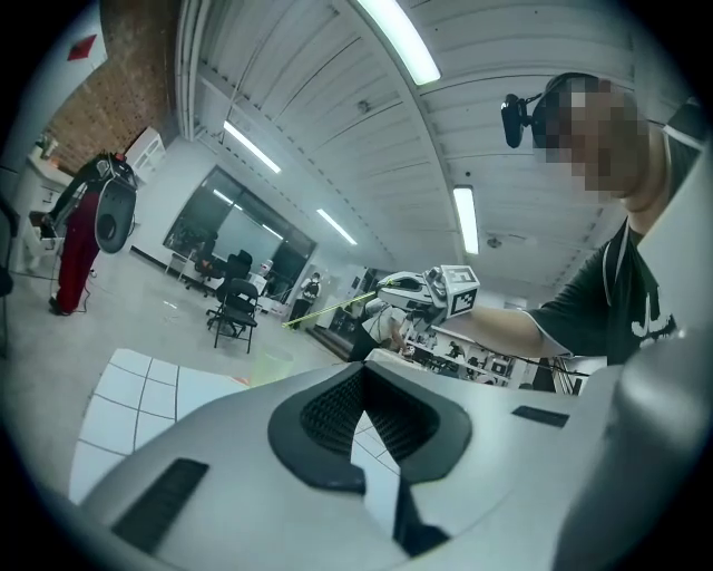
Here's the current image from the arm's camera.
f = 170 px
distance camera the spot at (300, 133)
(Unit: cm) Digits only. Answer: 190.8
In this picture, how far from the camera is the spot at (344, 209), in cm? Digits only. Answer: 319.1
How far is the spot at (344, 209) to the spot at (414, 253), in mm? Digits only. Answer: 1927
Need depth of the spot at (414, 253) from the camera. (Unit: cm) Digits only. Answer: 387.3
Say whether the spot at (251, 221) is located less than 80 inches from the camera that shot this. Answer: no
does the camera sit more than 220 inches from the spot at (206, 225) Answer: no
